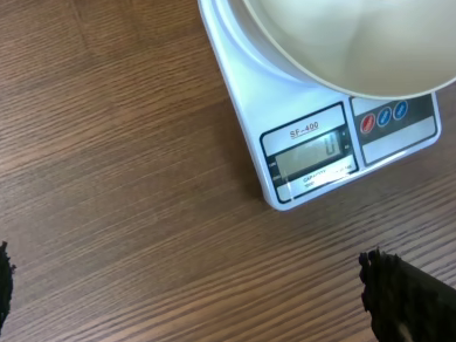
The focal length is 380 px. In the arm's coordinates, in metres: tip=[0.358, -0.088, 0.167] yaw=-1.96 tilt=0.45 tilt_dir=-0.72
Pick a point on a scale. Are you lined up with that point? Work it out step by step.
Scale: at (289, 111)
Going straight down, the gripper lands at: (156, 174)
Gap right in the picture: about 0.090 m
Gap up in the picture: about 0.046 m
Picture right, in the arm's axes = (cos(yaw), sin(yaw)) = (cos(-1.96), sin(-1.96)) = (-0.379, -0.925)
Picture up, in the arm's axes = (-sin(yaw), cos(yaw)) = (0.925, -0.379)
Move = gap right * picture right + gap up * picture up = 0.090 * (-0.379, -0.925) + 0.046 * (0.925, -0.379) = (0.008, -0.101) m
Target = tip + move = (0.358, -0.088) + (0.008, -0.101) = (0.366, -0.189) m
Length of the move = sqrt(0.008^2 + (-0.101)^2) = 0.101 m
Lined up (within 0.02 m)? 0.101 >= 0.02, so no
